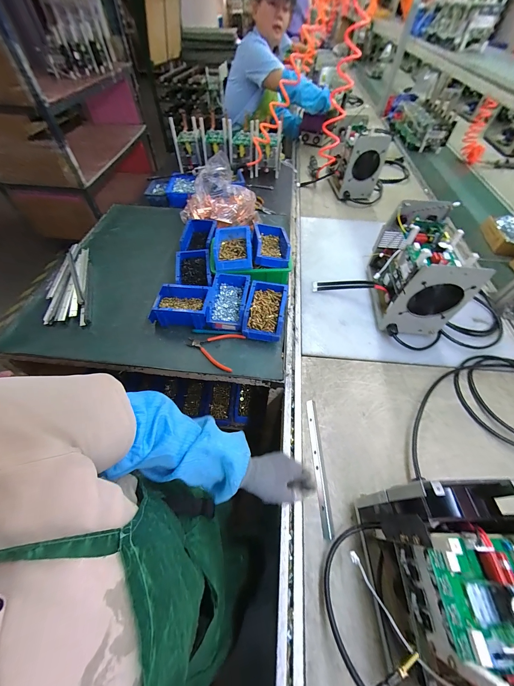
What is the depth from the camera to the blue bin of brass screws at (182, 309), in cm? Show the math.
Opposite edges: (151, 308), (206, 308)
True span parallel to the image plane ≈ 15.1 cm
Apparent span = 206 - 151 = 55 px
Focal length ≈ 250 px
Depth = focal length * true span / apparent span = 250 * 15.1 / 55 = 68.6 cm
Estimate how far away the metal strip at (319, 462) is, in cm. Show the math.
Opposite edges: (309, 400), (329, 541)
True span parallel to the image plane ≈ 29.7 cm
Apparent span = sqrt((329 - 309)^2 + (541 - 400)^2) = 142 px
Depth = focal length * true span / apparent span = 250 * 29.7 / 142 = 52.3 cm
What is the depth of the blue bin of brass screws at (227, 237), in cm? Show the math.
Opposite edges: (232, 226), (232, 272)
True span parallel to the image plane ≈ 13.9 cm
Apparent span = 272 - 226 = 46 px
Depth = focal length * true span / apparent span = 250 * 13.9 / 46 = 75.5 cm
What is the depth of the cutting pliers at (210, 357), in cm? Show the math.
Opposite edges: (189, 339), (245, 339)
True span parallel to the image plane ≈ 14.5 cm
Apparent span = 245 - 189 = 56 px
Depth = focal length * true span / apparent span = 250 * 14.5 / 56 = 64.7 cm
